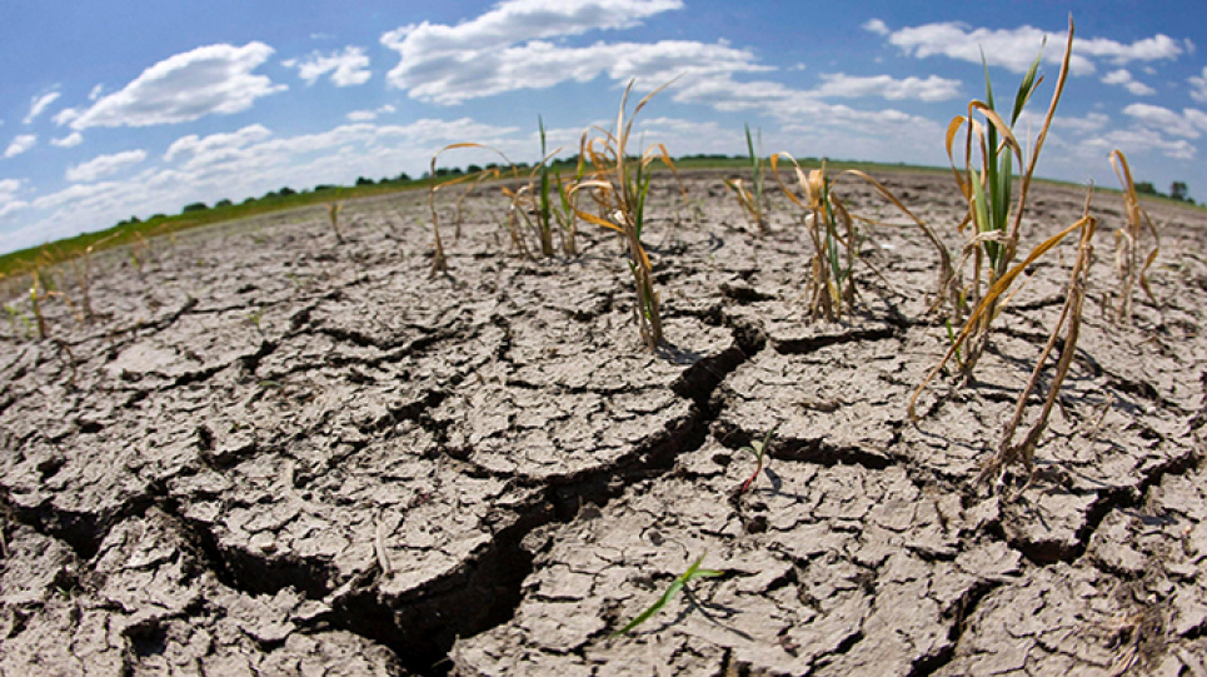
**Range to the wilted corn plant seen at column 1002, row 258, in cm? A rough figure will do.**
65cm

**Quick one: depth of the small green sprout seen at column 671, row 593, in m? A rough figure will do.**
0.46m

